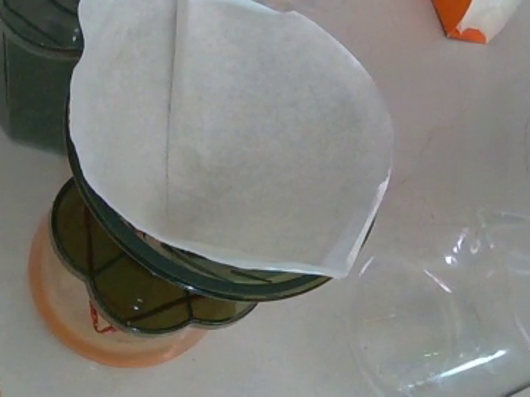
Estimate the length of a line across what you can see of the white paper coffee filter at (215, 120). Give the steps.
Real size ≈ 9.8 cm
Endpoints: (79, 62), (384, 194)
Size in pixels = √((384 − 79)² + (194 − 62)²) = 332 px
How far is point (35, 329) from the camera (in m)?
0.282
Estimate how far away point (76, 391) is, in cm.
27.8
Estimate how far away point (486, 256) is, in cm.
43.4
